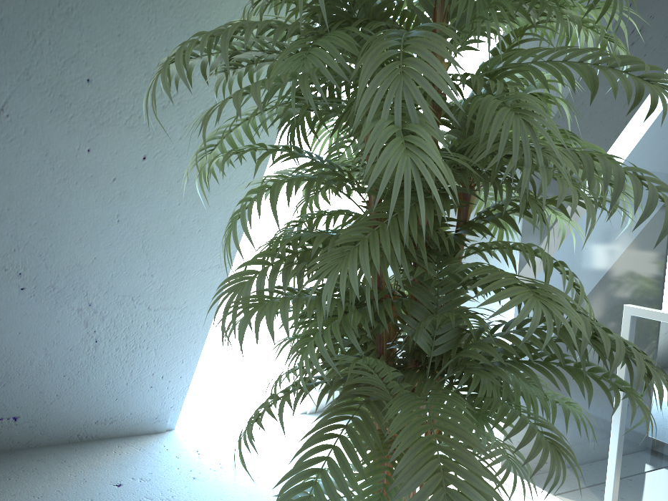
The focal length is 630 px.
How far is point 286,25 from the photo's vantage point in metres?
1.12

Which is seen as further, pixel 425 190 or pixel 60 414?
pixel 60 414

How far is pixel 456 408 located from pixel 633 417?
0.96 feet

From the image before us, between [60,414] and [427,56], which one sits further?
[60,414]

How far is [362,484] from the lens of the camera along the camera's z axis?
114cm

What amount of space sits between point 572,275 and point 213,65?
81 cm

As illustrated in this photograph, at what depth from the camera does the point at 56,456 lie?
2.63 meters

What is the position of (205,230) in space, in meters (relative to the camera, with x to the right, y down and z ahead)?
(-0.45, -0.07, 2.22)

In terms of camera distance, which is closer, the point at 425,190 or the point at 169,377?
the point at 425,190

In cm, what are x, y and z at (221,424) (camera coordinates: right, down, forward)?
(-56, 86, 314)

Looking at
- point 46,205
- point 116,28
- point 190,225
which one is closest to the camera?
point 116,28

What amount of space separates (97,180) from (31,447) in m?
1.44

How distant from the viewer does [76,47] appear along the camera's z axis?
64.0 inches

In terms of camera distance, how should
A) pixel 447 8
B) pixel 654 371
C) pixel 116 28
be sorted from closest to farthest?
pixel 654 371
pixel 447 8
pixel 116 28

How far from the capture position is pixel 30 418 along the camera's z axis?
257 centimetres

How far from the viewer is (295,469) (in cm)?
113

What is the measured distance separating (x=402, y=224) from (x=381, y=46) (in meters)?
0.29

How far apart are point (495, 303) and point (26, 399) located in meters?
1.95

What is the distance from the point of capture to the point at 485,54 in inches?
85.9

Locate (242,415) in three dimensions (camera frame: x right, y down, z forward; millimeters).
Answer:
(-471, 848, 3252)

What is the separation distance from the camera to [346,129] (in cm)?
144

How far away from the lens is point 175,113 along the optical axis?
6.11ft

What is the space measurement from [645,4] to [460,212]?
141cm
